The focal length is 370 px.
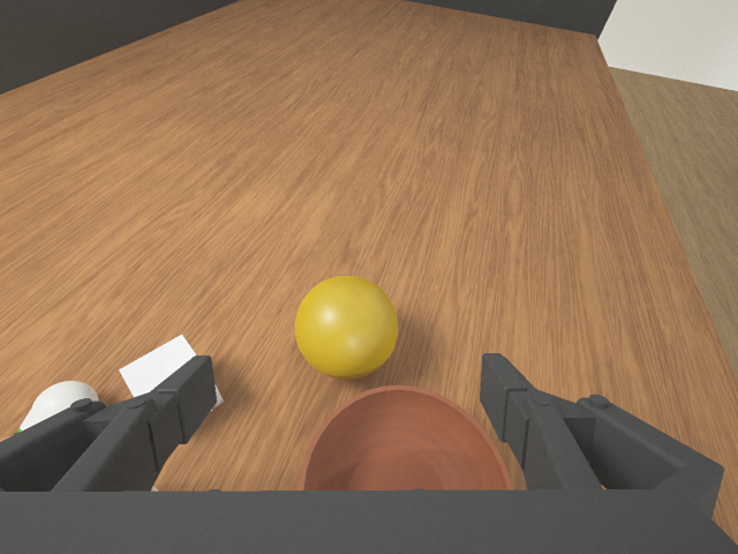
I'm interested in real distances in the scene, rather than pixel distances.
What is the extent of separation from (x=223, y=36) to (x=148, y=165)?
460 millimetres

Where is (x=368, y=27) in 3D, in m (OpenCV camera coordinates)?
(-0.001, -0.576, 0.843)

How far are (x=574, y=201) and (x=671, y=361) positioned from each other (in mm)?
216

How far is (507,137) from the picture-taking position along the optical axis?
539mm

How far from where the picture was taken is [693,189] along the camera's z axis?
2.163 meters

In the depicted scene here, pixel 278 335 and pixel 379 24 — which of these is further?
pixel 379 24

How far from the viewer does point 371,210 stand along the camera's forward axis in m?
0.399

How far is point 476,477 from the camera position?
213mm

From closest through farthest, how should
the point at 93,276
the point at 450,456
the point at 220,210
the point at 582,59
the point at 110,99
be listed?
1. the point at 450,456
2. the point at 93,276
3. the point at 220,210
4. the point at 110,99
5. the point at 582,59

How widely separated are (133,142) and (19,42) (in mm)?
250

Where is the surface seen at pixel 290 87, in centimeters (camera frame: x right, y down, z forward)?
(-12.8, -30.6, 59.0)

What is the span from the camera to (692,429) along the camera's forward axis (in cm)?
26.4

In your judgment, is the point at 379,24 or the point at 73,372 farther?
the point at 379,24

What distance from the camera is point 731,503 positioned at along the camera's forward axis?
0.233 meters

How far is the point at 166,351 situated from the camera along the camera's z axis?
228 mm

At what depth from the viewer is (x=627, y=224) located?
0.423m

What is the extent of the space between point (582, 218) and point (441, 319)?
24.1 cm
